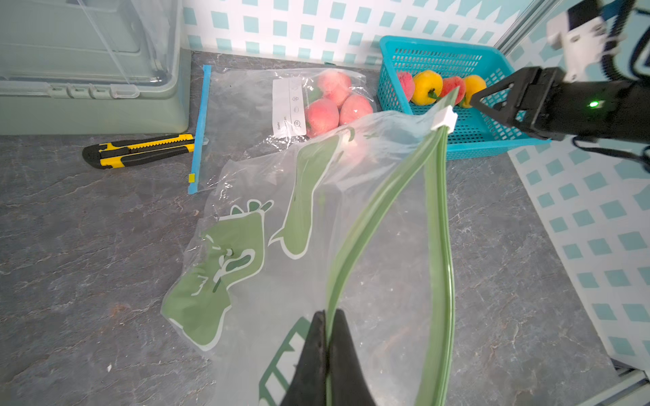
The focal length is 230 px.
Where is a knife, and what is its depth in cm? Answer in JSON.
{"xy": [137, 151], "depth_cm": 34.9}
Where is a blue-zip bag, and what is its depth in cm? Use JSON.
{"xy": [243, 105], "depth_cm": 44.0}
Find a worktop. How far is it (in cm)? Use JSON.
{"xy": [70, 228], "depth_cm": 30.2}
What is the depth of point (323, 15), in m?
0.49
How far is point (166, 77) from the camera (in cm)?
29.3
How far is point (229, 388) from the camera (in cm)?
28.2
